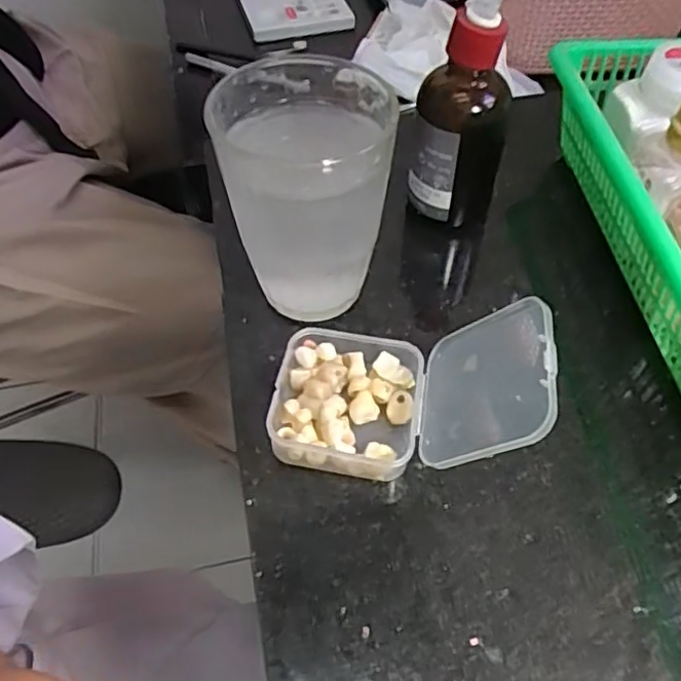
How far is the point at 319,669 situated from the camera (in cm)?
20.0

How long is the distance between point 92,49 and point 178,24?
0.484 ft

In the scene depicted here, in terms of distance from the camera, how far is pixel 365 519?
230mm

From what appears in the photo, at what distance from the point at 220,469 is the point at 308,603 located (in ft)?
2.51

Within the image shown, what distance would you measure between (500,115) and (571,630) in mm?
210

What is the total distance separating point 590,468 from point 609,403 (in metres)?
0.03

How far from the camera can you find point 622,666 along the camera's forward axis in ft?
0.66

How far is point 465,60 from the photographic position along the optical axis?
261mm

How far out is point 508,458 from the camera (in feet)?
0.79

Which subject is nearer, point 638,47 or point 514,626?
point 514,626

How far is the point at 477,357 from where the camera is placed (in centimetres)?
23.3

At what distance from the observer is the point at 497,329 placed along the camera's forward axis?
0.23m

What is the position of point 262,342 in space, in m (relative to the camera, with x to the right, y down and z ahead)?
(-0.034, 0.001, 0.280)

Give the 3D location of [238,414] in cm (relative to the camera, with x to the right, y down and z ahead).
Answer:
(-4.1, 3.0, 26.0)

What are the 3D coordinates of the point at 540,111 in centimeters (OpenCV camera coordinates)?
(13.6, -15.5, 42.1)

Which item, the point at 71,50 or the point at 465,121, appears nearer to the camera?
the point at 465,121

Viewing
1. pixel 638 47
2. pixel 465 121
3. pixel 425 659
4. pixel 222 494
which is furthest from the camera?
pixel 222 494

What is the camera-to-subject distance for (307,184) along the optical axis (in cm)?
20.9

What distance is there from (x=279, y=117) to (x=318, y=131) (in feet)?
0.05

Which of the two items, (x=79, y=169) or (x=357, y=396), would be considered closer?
(x=357, y=396)

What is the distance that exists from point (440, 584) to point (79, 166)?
0.56 m

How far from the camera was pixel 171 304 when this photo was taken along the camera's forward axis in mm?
574

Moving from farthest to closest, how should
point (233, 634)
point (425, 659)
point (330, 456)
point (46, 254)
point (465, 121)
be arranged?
point (46, 254)
point (233, 634)
point (465, 121)
point (330, 456)
point (425, 659)
